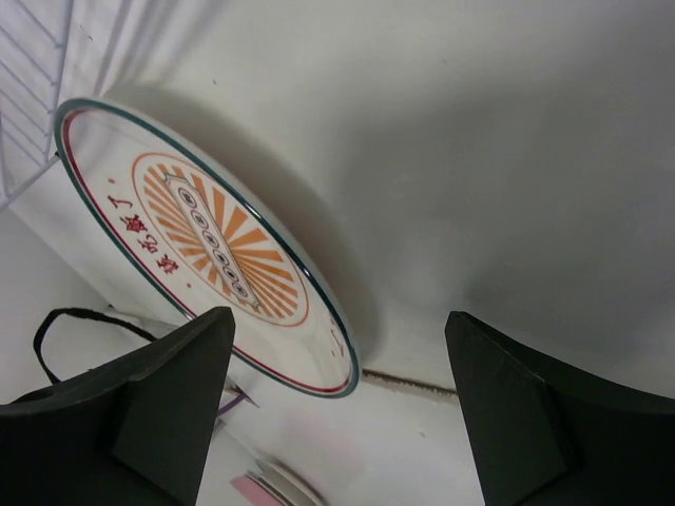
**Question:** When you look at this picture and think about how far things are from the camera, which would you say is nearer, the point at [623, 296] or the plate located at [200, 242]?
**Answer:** The point at [623, 296]

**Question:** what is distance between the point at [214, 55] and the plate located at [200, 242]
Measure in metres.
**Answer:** About 0.130 m

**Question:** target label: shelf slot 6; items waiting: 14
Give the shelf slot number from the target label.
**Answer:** The target is shelf slot 6.

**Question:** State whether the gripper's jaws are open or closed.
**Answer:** The gripper's jaws are open.

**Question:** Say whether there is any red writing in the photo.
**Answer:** Yes, there is.

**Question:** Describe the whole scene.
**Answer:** A white oval dish with a green rim and an orange sunburst design rests on a pale surface, between and beyond two dark gripper fingers. White wire rack bars show at the upper left, and a black loop and a partly hidden pink and white item are at the lower left.

